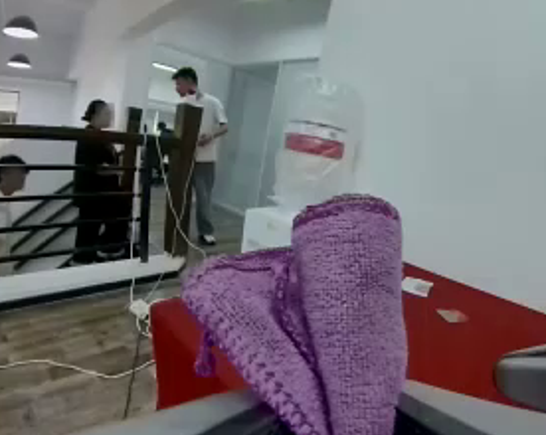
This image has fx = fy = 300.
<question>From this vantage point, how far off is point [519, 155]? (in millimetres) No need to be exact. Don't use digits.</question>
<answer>seven hundred millimetres</answer>
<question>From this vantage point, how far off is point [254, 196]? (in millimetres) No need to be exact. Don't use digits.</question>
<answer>four thousand three hundred seventy-five millimetres</answer>
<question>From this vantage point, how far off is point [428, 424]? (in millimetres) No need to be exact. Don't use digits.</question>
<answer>fifty-five millimetres</answer>
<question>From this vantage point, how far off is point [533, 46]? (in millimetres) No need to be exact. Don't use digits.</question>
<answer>six hundred forty-six millimetres</answer>
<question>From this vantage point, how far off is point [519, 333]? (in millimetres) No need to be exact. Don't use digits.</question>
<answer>five hundred forty millimetres</answer>
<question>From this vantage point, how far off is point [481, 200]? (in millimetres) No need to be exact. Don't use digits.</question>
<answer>seven hundred eighty-six millimetres</answer>
